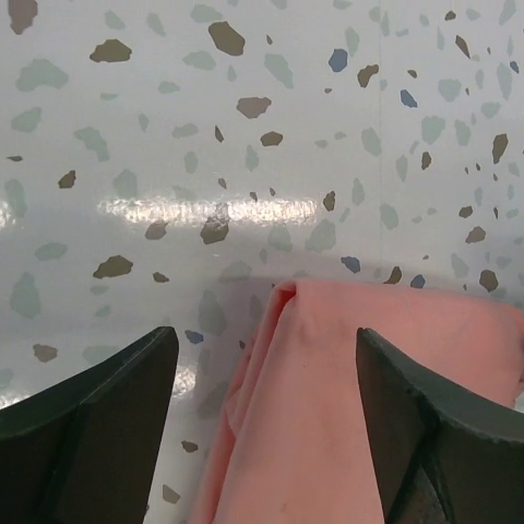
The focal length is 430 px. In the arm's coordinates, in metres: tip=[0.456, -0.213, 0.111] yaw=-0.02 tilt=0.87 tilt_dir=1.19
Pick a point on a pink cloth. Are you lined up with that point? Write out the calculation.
Pink cloth: at (289, 459)
Where the gripper would land, going straight down: (204, 302)
Gap right in the image ≈ 0.031 m
Gap up in the image ≈ -0.073 m
Image right, in the arm's axes = (cos(yaw), sin(yaw)) = (cos(-0.02), sin(-0.02)) = (1.000, -0.020)
Image up, in the arm's axes = (-sin(yaw), cos(yaw)) = (0.020, 1.000)
Move = gap right × image right + gap up × image up = 0.031 × (1.000, -0.020) + (-0.073) × (0.020, 1.000) = (0.030, -0.074) m
Goal = tip + move = (0.456, -0.213) + (0.030, -0.074) = (0.486, -0.287) m
Length of the move = √(0.030² + (-0.074)²) = 0.080 m
Lined up (within 0.02 m)? 0.080 ≥ 0.02, so no
